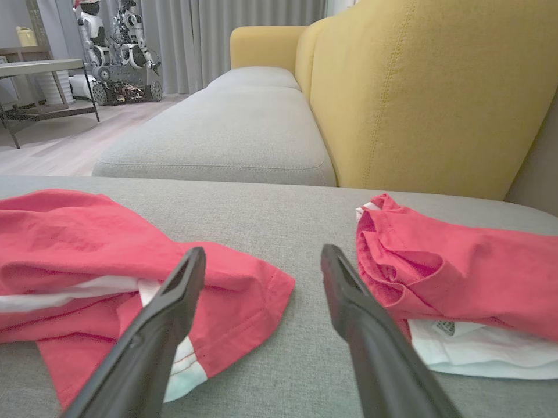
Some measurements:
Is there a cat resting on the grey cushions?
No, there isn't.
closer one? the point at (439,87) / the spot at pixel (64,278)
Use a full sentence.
Comparing the point at (439,87) and the spot at pixel (64,278), the smaller distance from the camera belongs to the spot at pixel (64,278).
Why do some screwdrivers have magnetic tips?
A magnetic tip holds a steel screw in place so it doesn't fall off while you're positioning it.
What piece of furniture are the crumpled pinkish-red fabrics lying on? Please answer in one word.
Sofa
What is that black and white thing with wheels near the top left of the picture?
It looks like a wheeled robot standing in front of the curtains.
